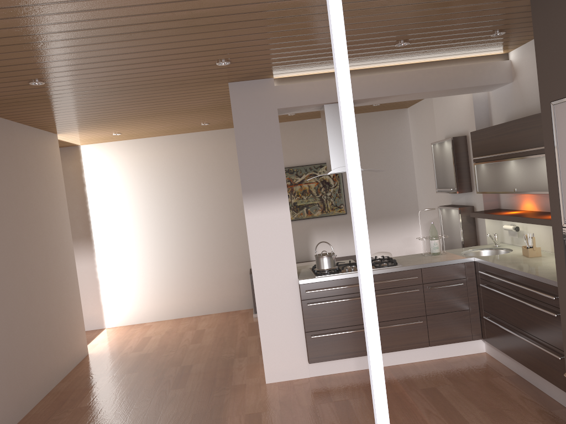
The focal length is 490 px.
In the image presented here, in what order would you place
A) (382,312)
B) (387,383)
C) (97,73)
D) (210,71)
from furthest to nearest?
1. (382,312)
2. (387,383)
3. (210,71)
4. (97,73)

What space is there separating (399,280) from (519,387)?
4.00 feet

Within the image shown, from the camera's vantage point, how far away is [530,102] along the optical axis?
165 inches

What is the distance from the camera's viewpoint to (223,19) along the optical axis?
2.73 metres

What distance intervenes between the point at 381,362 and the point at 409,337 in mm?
3635

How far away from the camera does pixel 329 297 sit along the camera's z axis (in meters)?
4.33

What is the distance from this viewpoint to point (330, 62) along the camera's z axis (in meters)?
3.99

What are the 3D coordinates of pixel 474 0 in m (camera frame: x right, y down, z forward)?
(1.14, -1.26, 2.92)

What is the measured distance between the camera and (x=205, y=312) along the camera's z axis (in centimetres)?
729

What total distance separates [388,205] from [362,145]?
99cm

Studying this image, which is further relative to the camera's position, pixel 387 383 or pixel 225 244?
pixel 225 244

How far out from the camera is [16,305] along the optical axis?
444 cm

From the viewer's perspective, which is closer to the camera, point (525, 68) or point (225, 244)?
point (525, 68)

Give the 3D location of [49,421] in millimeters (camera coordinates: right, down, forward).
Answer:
(-1984, 1782, 4164)

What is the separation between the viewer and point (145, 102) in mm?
4681

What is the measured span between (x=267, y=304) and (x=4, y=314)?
89.2 inches

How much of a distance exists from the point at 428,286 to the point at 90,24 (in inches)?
133

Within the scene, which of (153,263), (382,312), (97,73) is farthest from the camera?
(153,263)

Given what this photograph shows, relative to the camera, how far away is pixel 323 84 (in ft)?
14.2

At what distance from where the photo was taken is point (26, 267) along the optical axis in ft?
15.5

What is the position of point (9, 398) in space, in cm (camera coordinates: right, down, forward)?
(-230, 157, 413)

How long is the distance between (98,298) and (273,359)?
383cm

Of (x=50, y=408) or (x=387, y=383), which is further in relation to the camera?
(x=50, y=408)
